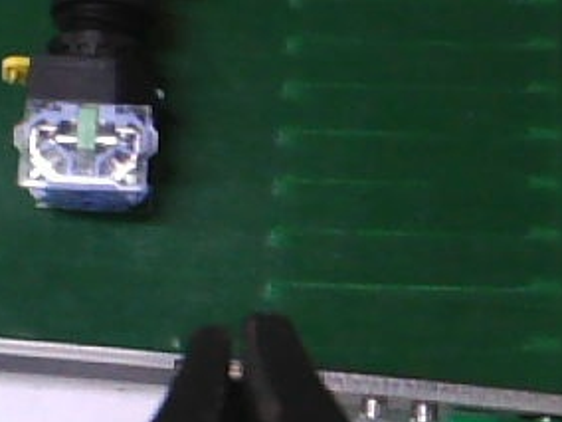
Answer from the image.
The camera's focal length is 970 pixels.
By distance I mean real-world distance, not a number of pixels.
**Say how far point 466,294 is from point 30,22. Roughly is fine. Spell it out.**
fourteen centimetres

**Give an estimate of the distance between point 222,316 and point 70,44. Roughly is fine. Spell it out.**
eight centimetres

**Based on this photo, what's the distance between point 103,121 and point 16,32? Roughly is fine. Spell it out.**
five centimetres

